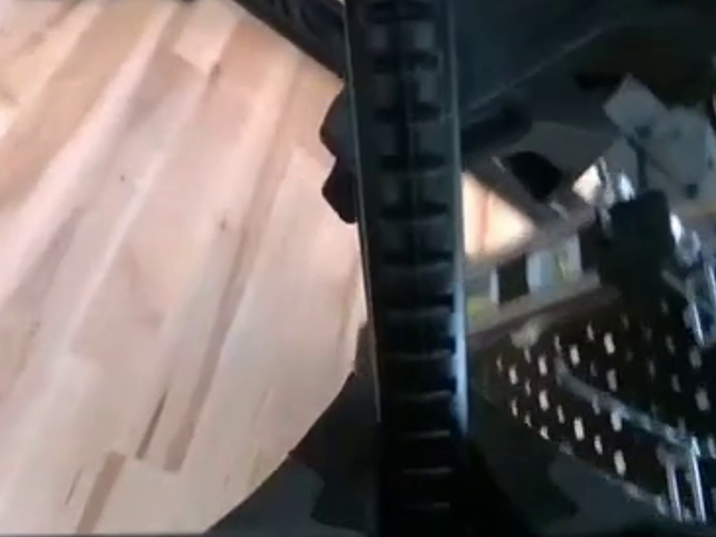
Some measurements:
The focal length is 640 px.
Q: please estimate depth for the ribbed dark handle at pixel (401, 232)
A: 2.9 inches
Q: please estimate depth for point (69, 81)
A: 16.9 inches
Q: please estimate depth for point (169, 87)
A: 18.9 inches
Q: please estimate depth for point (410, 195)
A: 2.9 inches
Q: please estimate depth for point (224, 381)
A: 16.1 inches
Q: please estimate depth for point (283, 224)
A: 19.4 inches
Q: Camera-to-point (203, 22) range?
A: 20.8 inches
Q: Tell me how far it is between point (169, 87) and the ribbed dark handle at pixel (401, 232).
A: 17.7 inches
